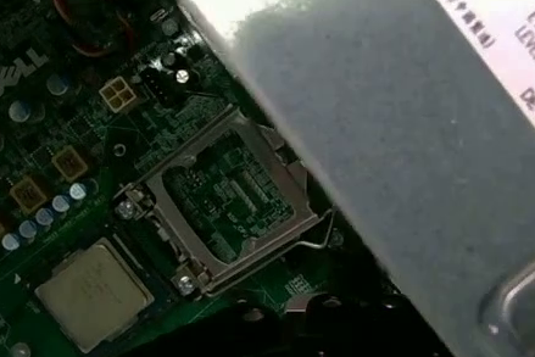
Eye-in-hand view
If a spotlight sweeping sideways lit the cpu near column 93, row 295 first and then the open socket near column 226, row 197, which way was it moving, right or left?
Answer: Right.
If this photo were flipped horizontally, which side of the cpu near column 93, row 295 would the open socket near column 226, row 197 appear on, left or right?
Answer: Left.
